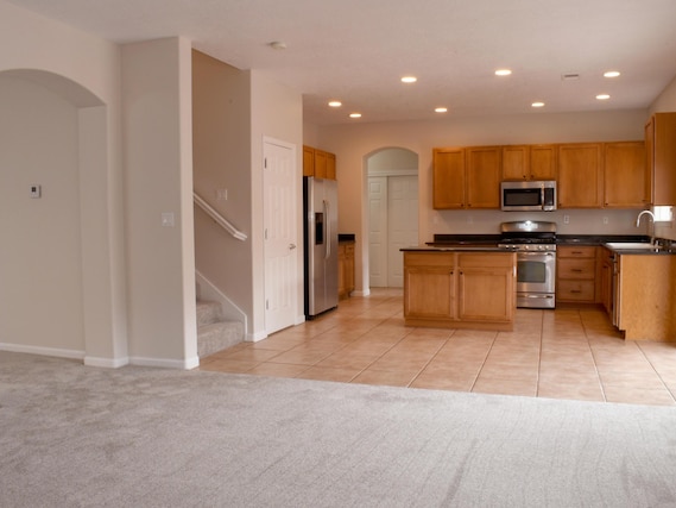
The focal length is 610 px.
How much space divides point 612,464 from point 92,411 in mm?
3051

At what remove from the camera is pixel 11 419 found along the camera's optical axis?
148 inches

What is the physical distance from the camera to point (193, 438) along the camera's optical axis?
3.38 m

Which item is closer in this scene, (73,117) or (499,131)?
(73,117)

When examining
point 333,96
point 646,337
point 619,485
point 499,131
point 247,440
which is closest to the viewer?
point 619,485

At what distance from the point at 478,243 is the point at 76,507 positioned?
7.36 meters

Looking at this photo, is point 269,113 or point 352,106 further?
point 352,106

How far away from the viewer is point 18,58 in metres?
4.18

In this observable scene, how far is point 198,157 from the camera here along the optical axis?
6311 millimetres

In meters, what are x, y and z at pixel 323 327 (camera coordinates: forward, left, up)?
(6.86, 0.16, -0.83)

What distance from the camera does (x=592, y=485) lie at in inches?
106

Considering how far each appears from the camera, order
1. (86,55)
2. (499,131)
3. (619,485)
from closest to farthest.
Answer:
(619,485)
(86,55)
(499,131)

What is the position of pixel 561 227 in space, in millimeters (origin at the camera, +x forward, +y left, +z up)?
(8804, -3252, 381)

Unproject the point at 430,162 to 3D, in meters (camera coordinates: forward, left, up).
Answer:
(9.30, -1.42, 1.40)

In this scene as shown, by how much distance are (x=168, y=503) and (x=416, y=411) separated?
171 cm

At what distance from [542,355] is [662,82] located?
3568 mm

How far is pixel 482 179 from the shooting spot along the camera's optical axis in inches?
345

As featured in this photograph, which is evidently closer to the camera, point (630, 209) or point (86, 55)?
point (86, 55)

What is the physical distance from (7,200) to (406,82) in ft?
13.6

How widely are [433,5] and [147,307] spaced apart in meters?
3.26

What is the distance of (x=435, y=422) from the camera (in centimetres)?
356

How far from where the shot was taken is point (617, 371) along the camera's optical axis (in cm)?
473

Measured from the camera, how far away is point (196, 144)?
20.7 ft
